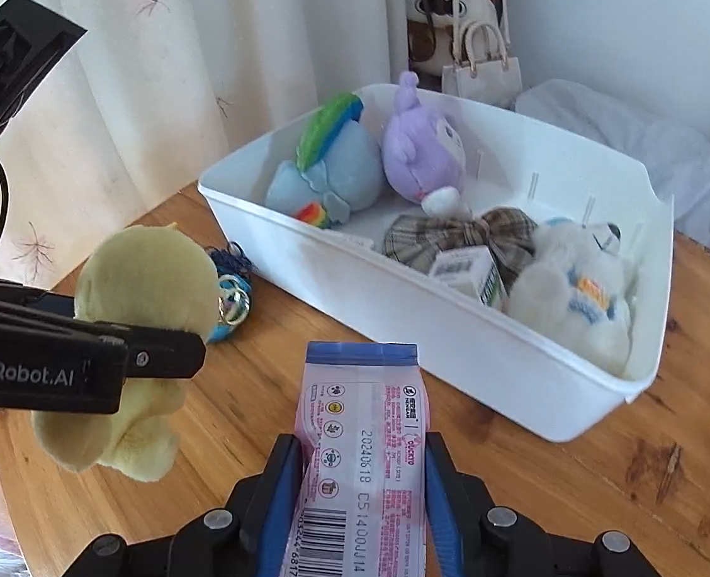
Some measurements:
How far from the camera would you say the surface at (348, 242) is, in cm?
Roughly 19.1 cm from the viewpoint.
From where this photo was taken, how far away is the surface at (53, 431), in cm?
It's about 9.4 cm away.
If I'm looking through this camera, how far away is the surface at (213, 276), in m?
Roughly 0.150 m.
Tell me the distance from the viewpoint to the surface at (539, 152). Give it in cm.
Close to 31.2 cm.
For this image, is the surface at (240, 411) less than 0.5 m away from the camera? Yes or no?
Yes
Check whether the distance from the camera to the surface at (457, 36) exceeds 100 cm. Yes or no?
No
